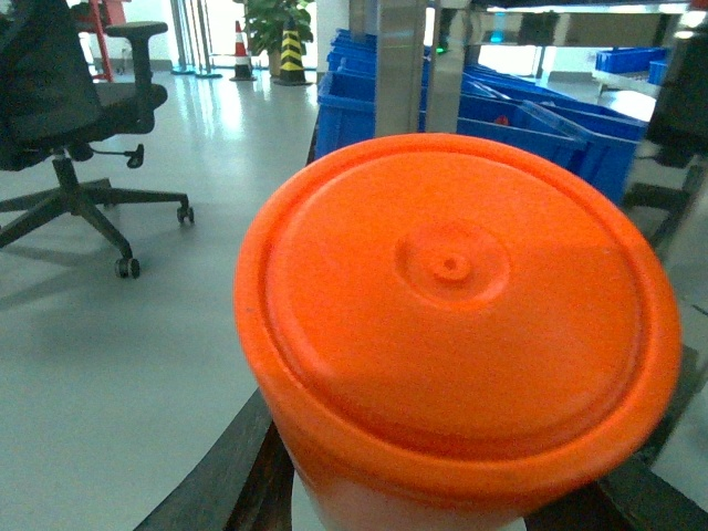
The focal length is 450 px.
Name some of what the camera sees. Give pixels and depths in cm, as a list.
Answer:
- orange lid (454, 300): 6.0 cm

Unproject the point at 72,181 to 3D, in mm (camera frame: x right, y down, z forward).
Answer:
(-851, -273, 1303)

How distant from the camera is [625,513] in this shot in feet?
0.209

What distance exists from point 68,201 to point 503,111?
1223 millimetres

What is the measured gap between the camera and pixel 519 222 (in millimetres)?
61

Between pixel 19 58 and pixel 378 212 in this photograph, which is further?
pixel 19 58

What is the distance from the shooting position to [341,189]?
2.45 inches

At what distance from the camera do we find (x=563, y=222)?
62 millimetres

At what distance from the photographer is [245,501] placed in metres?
0.064

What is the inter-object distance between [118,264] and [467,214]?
129.6cm

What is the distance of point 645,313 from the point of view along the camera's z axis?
0.198ft

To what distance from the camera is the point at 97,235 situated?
4.683ft

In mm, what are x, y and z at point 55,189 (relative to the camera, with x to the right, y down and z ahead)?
(-916, -254, 1326)

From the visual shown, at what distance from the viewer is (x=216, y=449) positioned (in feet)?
0.230

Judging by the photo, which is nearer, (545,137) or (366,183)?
(366,183)

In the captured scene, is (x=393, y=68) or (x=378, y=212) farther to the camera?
(x=393, y=68)

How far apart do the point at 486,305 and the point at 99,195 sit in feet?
5.106

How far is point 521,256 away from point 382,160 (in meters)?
0.024
